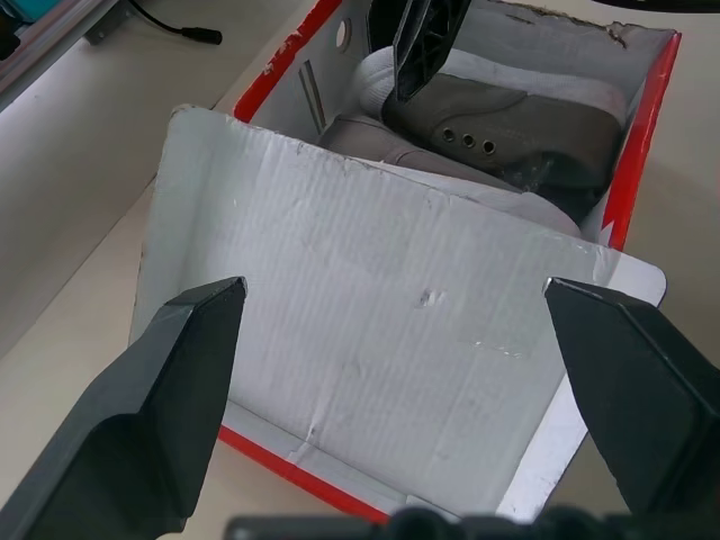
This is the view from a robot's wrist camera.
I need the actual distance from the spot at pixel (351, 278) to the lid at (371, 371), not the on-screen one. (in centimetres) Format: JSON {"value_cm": 4.7}
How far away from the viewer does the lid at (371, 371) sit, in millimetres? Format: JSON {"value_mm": 216}
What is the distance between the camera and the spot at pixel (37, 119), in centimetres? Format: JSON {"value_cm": 37.0}
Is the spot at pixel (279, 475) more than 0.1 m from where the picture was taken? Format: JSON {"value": true}
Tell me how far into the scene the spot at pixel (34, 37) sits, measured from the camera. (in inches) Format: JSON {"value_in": 12.5}
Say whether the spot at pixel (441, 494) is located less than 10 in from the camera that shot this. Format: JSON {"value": true}
